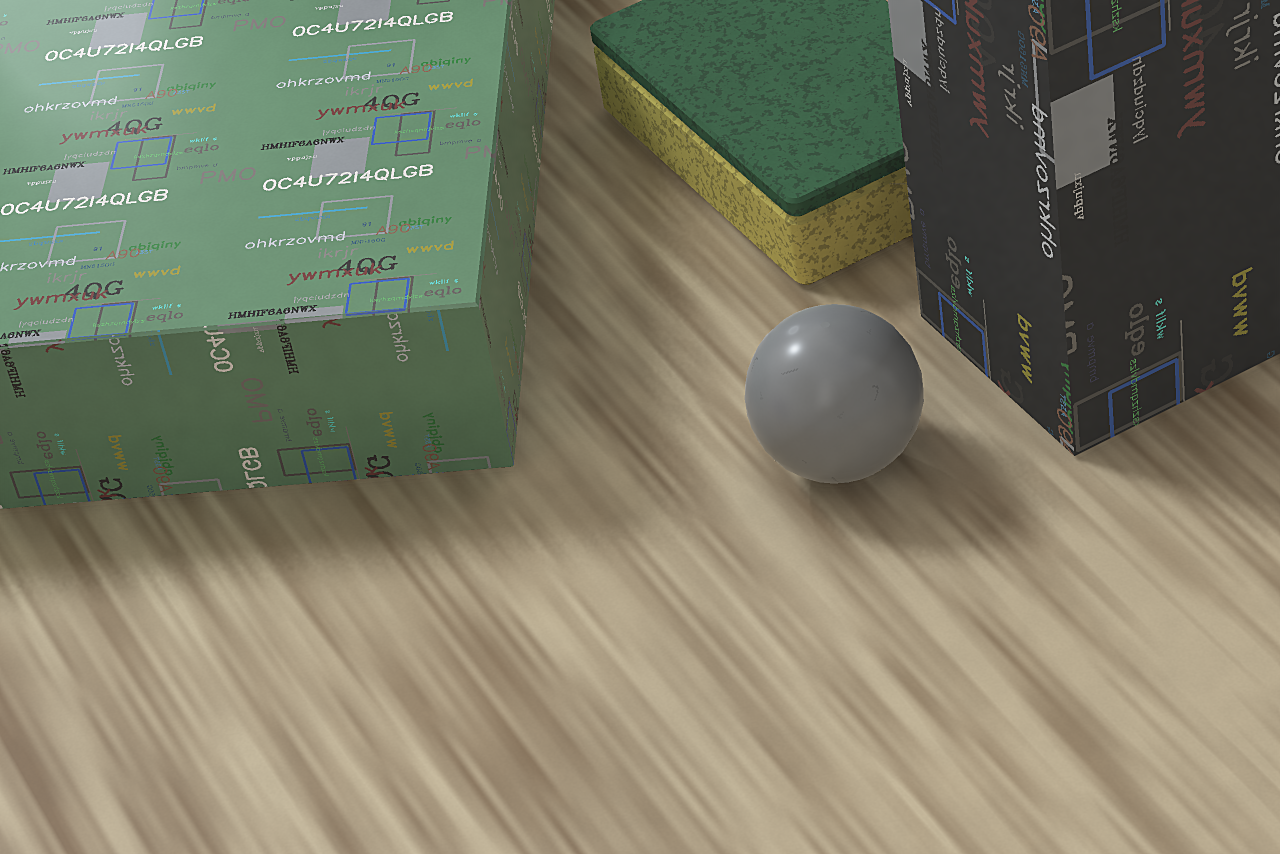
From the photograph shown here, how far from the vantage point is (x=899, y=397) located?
0.771 metres

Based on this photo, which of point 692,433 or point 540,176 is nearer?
point 692,433

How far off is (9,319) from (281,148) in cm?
8.6

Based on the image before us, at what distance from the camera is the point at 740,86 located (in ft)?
2.868

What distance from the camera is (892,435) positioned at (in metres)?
0.773

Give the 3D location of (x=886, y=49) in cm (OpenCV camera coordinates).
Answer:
(6.6, -10.1, 87.8)

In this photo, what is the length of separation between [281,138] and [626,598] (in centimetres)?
16.1

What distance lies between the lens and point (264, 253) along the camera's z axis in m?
0.807

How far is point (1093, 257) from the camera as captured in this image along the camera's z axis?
2.477 feet

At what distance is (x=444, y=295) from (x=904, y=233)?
5.46 inches

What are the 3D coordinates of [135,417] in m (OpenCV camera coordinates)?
(-0.124, -0.002, 0.808)

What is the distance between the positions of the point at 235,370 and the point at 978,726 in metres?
0.203

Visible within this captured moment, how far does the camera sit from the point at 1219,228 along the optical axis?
77.1 cm

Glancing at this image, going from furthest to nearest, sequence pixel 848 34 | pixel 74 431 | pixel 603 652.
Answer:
pixel 848 34
pixel 74 431
pixel 603 652

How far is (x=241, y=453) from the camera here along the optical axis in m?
0.814

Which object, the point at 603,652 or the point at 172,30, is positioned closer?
the point at 603,652

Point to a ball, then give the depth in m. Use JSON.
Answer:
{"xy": [834, 393], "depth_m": 0.765}

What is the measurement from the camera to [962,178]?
0.779 meters
